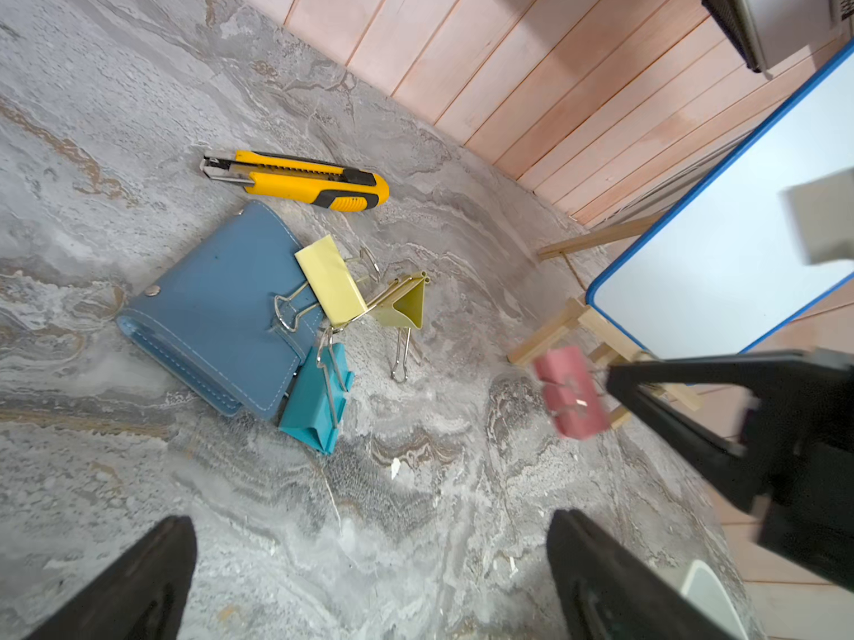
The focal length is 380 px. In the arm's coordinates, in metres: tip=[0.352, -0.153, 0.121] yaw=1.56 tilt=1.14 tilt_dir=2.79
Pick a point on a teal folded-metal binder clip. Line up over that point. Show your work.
Teal folded-metal binder clip: pixel (316, 406)
Going straight down, the gripper lands at: (231, 542)
Error right in the image ~ 0.025 m
Error up in the image ~ 0.057 m
Image right, in the arm's axes = (cos(yaw), sin(yaw)) = (cos(1.56), sin(1.56)) = (0.011, 1.000)
Image up, in the arm's axes = (-sin(yaw), cos(yaw)) = (-1.000, 0.011)
Move = error right * image right + error up * image up = 0.025 * (0.011, 1.000) + 0.057 * (-1.000, 0.011) = (-0.057, 0.026) m
New position = tip + move = (0.352, -0.153) + (-0.057, 0.026) = (0.295, -0.127) m
Length of the move = sqrt((-0.057)**2 + 0.026**2) = 0.063 m
Lined up before the move (within 0.02 m)? 0.063 >= 0.02, so no
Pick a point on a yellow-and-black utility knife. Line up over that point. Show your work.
Yellow-and-black utility knife: pixel (316, 182)
Going straight down, the gripper lands at: (231, 542)
Error right in the image ~ 0.013 m
Error up in the image ~ 0.208 m
Image right, in the arm's axes = (cos(yaw), sin(yaw)) = (cos(1.56), sin(1.56)) = (0.011, 1.000)
Image up, in the arm's axes = (-sin(yaw), cos(yaw)) = (-1.000, 0.011)
Move = error right * image right + error up * image up = 0.013 * (0.011, 1.000) + 0.208 * (-1.000, 0.011) = (-0.208, 0.015) m
New position = tip + move = (0.352, -0.153) + (-0.208, 0.015) = (0.144, -0.138) m
Length of the move = sqrt((-0.208)**2 + 0.015**2) = 0.209 m
Lined up before the move (within 0.02 m)? 0.209 >= 0.02, so no
